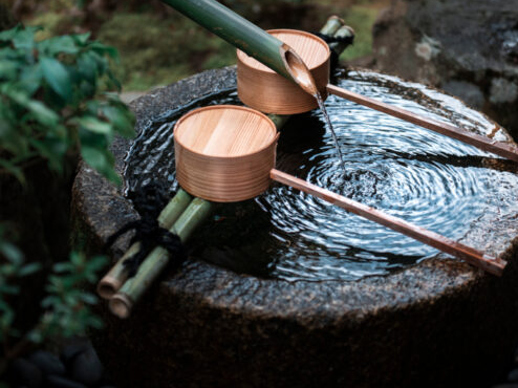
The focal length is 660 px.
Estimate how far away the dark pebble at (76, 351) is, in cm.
302.5
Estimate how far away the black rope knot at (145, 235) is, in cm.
187.9
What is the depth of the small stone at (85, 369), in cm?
292.0
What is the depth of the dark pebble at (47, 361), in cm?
293.9
